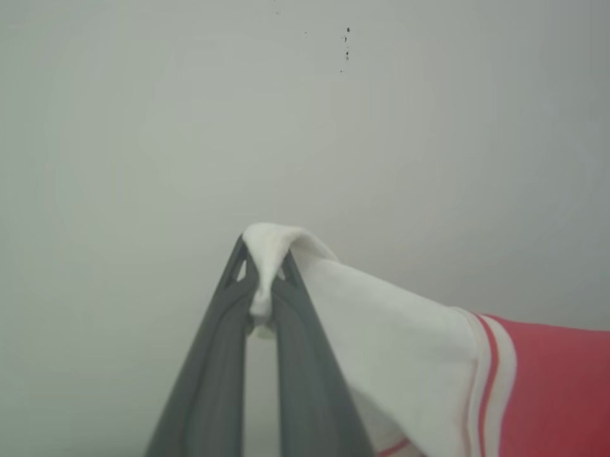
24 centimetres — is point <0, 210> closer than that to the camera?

No.

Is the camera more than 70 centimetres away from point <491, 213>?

No.

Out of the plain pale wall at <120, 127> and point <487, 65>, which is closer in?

The plain pale wall at <120, 127>, by the look of it.

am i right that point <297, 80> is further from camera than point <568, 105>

No.

